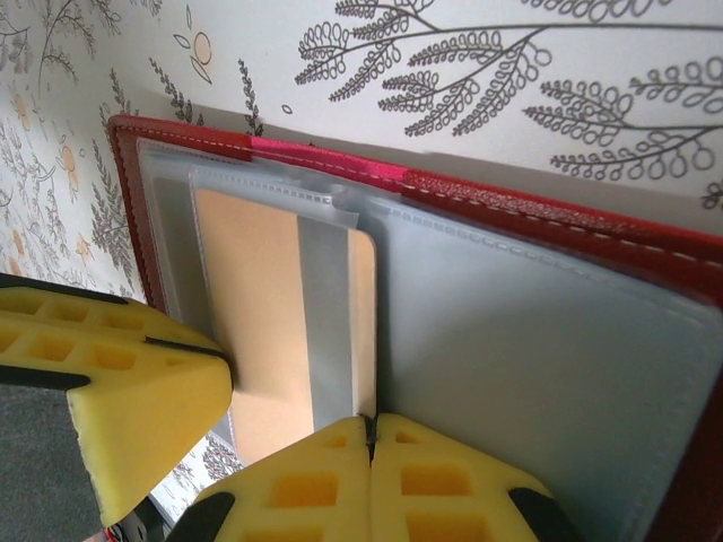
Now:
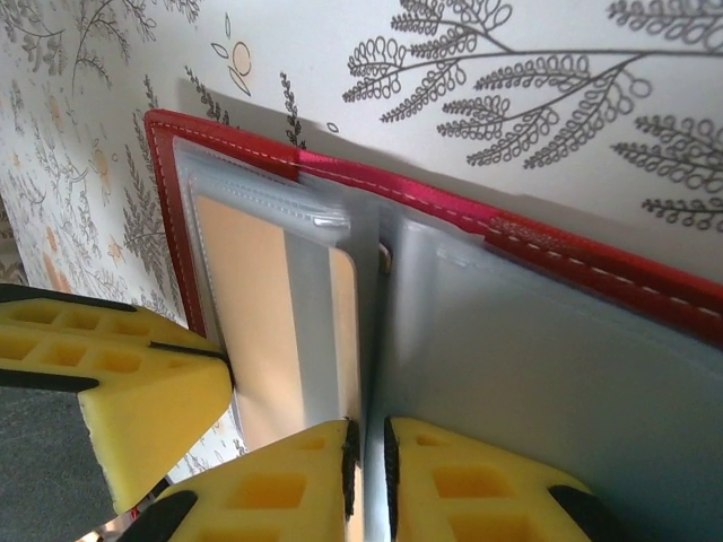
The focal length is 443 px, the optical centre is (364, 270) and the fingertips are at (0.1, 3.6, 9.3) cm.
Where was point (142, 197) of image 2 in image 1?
[110, 190]
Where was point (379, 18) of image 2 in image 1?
[324, 5]
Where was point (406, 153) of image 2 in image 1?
[352, 129]
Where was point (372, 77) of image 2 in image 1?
[320, 59]
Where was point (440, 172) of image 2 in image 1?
[381, 144]
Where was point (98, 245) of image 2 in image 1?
[66, 244]
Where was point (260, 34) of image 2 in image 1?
[218, 24]
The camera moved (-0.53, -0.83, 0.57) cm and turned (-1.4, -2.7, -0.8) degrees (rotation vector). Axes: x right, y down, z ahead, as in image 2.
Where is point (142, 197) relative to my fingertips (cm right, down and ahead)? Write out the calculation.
Match in image 1: (110, 190)
Lens distortion: small
With the camera's turn undone = (110, 190) rotated by (1.4, 2.7, 0.8) degrees = (137, 178)
Shift in y = 178 - 197 = -19 px
Pixels from centre = 178 - 270 = -92 px
Depth = (focal length × move down - pixels from centre × move ahead) / shift = (443 × (-0.83) - (-92) × 0.57) / (-19) = (-367.69 - (-52.44)) / (-19) = -315.25 / (-19) = 16.6 cm
Right of the camera = (x - centre x) × depth / focal length = (142 - 364) × 16.6 / 443 = -8.3 cm
Down from the camera = (y - centre y) × depth / focal length = (197 - 270) × 16.6 / 443 = -2.7 cm
Offset = (right, down, depth) - fingertips = (-8.3, -2.7, 16.6) - (0.1, 3.6, 9.3) = (-8.4, -6.3, 7.3) cm
Between the fingers? no
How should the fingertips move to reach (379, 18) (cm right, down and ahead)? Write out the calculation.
Match in image 1: (324, 5)
Lens distortion: small
With the camera's turn undone = (324, 5) rotated by (1.4, 2.7, 0.8) degrees = (348, -9)
Shift in x = 348 - 379 = -31 px
Pixels from centre = 348 - 364 = -16 px
Depth = (focal length × move right - pixels from centre × move ahead) / shift = (443 × (-0.53) - (-16) × 0.57) / (-31) = (-234.79 - (-9.12)) / (-31) = -225.67 / (-31) = 7.3 cm
Right of the camera = (x - centre x) × depth / focal length = (379 - 364) × 7.3 / 443 = 0.2 cm
Down from the camera = (y - centre y) × depth / focal length = (18 - 270) × 7.3 / 443 = -4.2 cm
Offset = (right, down, depth) - fingertips = (0.2, -4.2, 7.3) - (0.1, 3.6, 9.3) = (0.1, -7.8, -2.0) cm
Between the fingers? no
